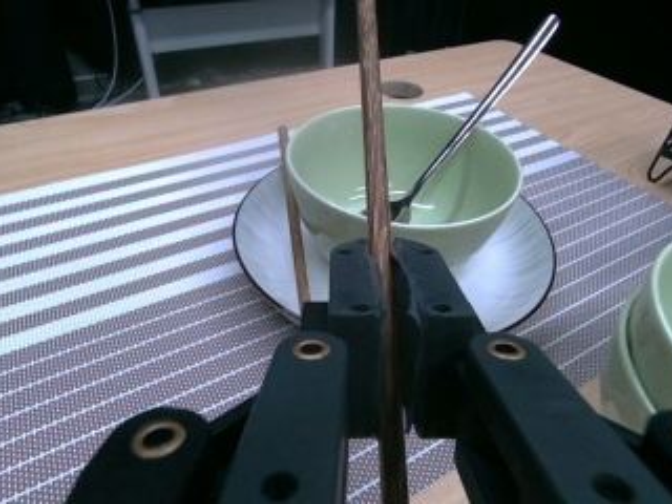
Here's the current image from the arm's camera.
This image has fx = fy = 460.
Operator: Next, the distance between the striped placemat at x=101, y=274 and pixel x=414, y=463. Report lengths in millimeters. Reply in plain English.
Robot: Straight line: 200 millimeters.
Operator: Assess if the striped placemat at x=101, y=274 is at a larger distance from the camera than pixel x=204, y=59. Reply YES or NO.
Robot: NO
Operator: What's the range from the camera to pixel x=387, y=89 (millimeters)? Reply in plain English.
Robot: 486 millimeters or so.
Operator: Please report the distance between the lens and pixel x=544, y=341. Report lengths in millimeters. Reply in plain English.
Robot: Maybe 241 millimeters.
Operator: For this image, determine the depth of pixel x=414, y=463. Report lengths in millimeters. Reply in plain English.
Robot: It's about 191 millimeters away.
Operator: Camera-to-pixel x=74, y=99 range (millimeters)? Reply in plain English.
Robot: Estimated at 1780 millimeters.
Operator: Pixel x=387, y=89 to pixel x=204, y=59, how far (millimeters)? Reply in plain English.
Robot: It comes to 1812 millimeters.
